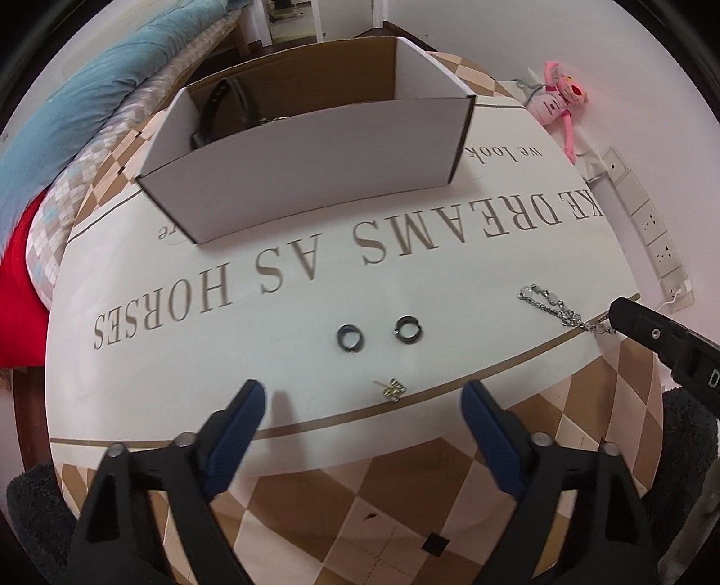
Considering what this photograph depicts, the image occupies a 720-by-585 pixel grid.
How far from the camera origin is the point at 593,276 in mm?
144

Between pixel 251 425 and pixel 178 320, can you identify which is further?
pixel 178 320

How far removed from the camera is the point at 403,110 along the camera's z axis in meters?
0.106

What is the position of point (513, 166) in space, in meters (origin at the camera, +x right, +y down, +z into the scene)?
(0.120, -0.111, 0.176)

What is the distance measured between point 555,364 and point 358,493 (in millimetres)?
127

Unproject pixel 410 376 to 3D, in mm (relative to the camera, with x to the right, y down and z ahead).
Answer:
(23, 34, 131)

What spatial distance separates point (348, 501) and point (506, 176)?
233 mm

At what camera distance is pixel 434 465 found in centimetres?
11.6

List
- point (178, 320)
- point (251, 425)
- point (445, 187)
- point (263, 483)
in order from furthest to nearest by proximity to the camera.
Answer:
point (445, 187) > point (178, 320) > point (263, 483) > point (251, 425)

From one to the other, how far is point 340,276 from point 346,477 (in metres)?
0.105

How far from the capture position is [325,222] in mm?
161

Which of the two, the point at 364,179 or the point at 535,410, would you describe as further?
the point at 364,179

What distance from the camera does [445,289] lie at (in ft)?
0.474

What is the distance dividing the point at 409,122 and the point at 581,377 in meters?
0.173

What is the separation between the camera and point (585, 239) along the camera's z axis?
6.04 inches

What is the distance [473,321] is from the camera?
0.138 metres

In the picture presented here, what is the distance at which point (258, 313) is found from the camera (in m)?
0.144

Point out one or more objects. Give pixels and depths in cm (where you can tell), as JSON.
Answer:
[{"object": "open white cardboard box", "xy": [315, 171], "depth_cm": 13.4}, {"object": "small gold earring", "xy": [392, 389], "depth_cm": 12.9}, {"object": "silver bracelet", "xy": [556, 306]}]
